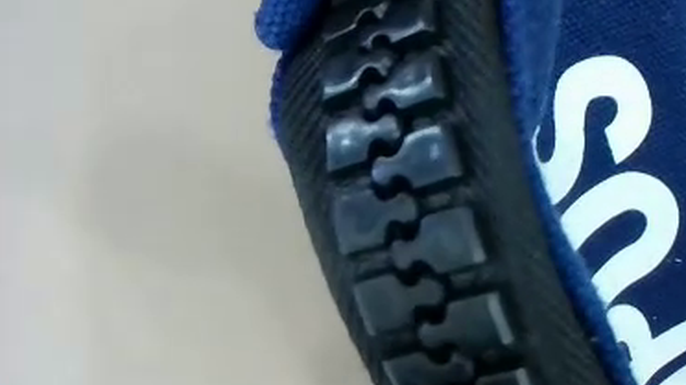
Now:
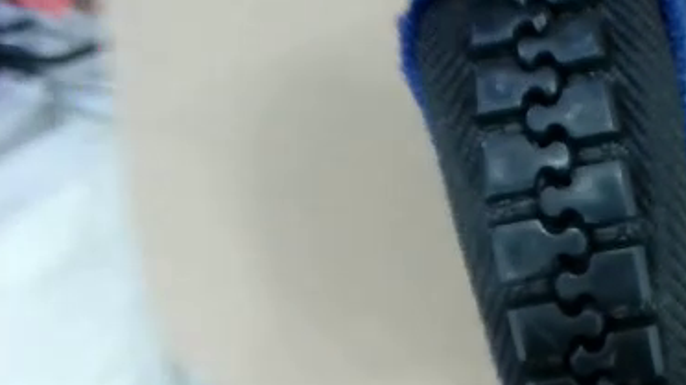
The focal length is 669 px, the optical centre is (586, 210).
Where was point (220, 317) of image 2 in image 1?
[35, 370]
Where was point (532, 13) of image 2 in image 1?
moved
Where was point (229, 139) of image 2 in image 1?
[30, 178]
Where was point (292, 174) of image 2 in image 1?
[93, 231]
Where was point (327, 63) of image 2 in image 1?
[127, 105]
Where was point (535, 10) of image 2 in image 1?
moved
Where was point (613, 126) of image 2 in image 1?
moved
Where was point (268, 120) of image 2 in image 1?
[67, 164]
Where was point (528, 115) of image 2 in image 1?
moved
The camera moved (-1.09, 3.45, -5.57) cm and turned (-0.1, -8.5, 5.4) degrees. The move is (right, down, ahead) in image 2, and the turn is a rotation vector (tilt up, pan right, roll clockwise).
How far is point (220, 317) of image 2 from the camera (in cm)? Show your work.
Match in image 1: (35, 370)
Lens distortion: too large to triangulate
Estimated depth ≈ 29.7 cm
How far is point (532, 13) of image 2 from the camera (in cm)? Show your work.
Match in image 1: it moved, so can't triangulate
Estimated depth ≈ 6.4 cm
